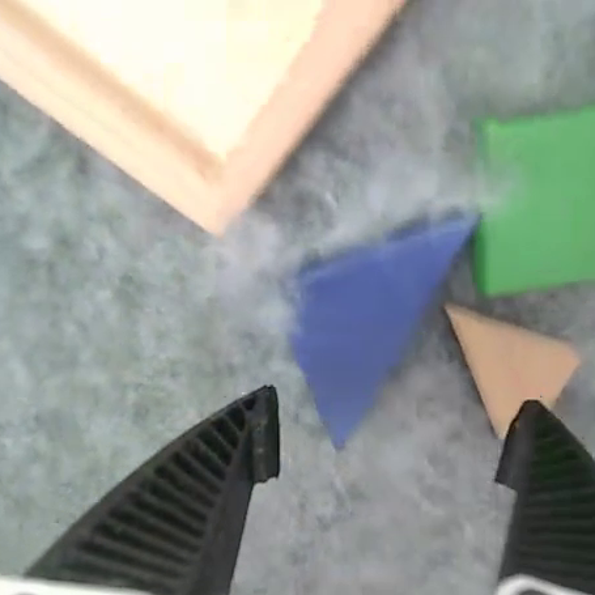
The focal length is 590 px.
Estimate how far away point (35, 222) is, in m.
0.132
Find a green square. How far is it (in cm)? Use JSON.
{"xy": [566, 196], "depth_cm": 12.1}
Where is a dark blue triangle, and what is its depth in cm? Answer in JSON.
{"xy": [368, 314], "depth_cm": 13.3}
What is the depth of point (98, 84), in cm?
11.4
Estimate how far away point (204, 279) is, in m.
0.138
